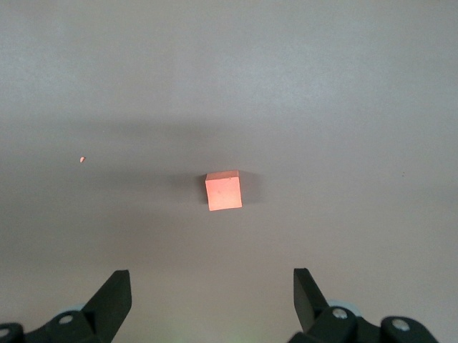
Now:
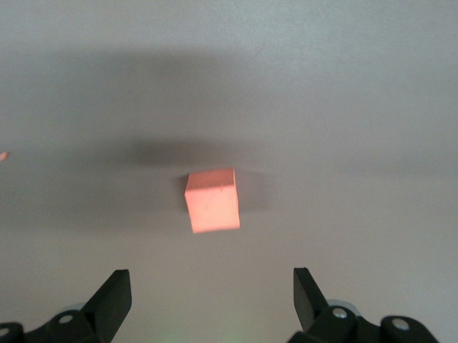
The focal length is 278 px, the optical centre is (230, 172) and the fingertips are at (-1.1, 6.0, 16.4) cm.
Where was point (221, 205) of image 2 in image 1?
[229, 191]
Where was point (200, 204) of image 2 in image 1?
[215, 190]
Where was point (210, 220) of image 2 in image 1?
[221, 201]
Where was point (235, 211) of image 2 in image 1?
[239, 195]
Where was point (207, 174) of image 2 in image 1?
[219, 173]
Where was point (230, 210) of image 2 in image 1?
[236, 194]
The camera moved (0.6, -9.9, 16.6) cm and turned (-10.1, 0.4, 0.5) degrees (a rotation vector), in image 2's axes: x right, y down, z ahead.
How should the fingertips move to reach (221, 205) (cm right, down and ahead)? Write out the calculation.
In image 1: (229, 191)
Lens distortion: small
Corrected for the turn = (229, 191) rotated by (10.1, -0.4, -0.5) degrees = (227, 142)
Disparity in y = 142 − 205 = -63 px
Pixels from centre = 142 − 172 = -30 px
Depth = (focal length × move down − pixels from centre × move ahead) / disparity = (278 × (-9.9) − (-30) × 16.6) / (-63) = (-2752.2 − (-498)) / (-63) = -2254.2 / (-63) = 35.8 cm
Right of the camera = (x − centre x) × depth / focal length = (221 − 230) × 35.8 / 278 = -1.2 cm
Down from the camera = (y − centre y) × depth / focal length = (205 − 172) × 35.8 / 278 = 4.2 cm
Offset = (right, down, depth) − fingertips = (-1.2, 4.2, 35.8) − (-1.1, 6.0, 16.4) = (-0.1, -1.8, 19.4) cm
Is that point where the fingertips would close? no
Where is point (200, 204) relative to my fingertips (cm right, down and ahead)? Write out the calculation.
In image 1: (215, 190)
Lens distortion: small
Corrected for the turn = (215, 190) rotated by (10.1, -0.4, -0.5) degrees = (213, 141)
Disparity in y = 141 − 204 = -63 px
Pixels from centre = 141 − 172 = -31 px
Depth = (focal length × move down − pixels from centre × move ahead) / disparity = (278 × (-9.9) − (-31) × 16.6) / (-63) = (-2752.2 − (-514.6)) / (-63) = -2237.6 / (-63) = 35.5 cm
Right of the camera = (x − centre x) × depth / focal length = (200 − 230) × 35.5 / 278 = -3.8 cm
Down from the camera = (y − centre y) × depth / focal length = (204 − 172) × 35.5 / 278 = 4.1 cm
Offset = (right, down, depth) − fingertips = (-3.8, 4.1, 35.5) − (-1.1, 6.0, 16.4) = (-2.7, -1.9, 19.1) cm
Is that point where the fingertips would close? no
